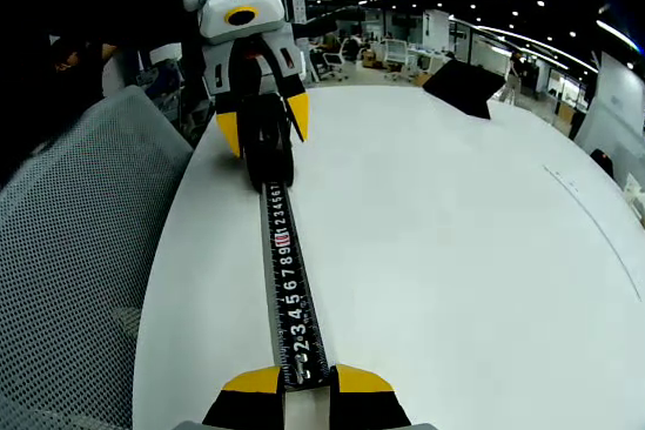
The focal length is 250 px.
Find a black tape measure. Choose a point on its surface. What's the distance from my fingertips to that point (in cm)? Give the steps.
Where the fingertips would meet: pixel (315, 357), depth ≈ 12.5 cm
Black tape measure: pixel (303, 363), depth ≈ 11.5 cm
Ahead = object depth - fingertip depth = 11.5 - 12.5 = -1.0 cm
Right of the fingertips ≈ -0.6 cm
Down from the fingertips ≈ -0.2 cm
Distance = sqrt(ahead^2 + right^2 + down^2) = sqrt((-1.0)^2 + (-0.6)^2 + (-0.2)^2) = 1.2 cm
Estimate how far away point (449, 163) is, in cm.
26.2
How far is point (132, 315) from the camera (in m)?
0.17
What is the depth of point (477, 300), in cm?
14.3
